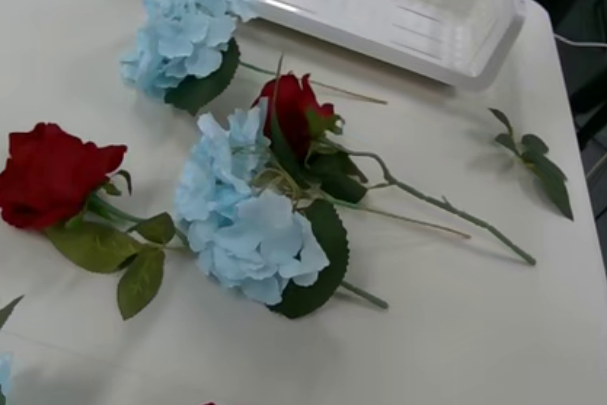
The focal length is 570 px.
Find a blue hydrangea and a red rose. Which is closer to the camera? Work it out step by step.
Blue hydrangea: pixel (195, 26), depth ≈ 52.4 cm
Red rose: pixel (45, 175), depth ≈ 39.1 cm
Depths: 39.1 < 52.4
Answer: red rose
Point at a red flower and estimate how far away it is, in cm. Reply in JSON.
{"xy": [294, 104], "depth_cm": 51.1}
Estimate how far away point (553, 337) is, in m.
0.501
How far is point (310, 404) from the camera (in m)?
0.399
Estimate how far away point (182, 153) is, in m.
0.522
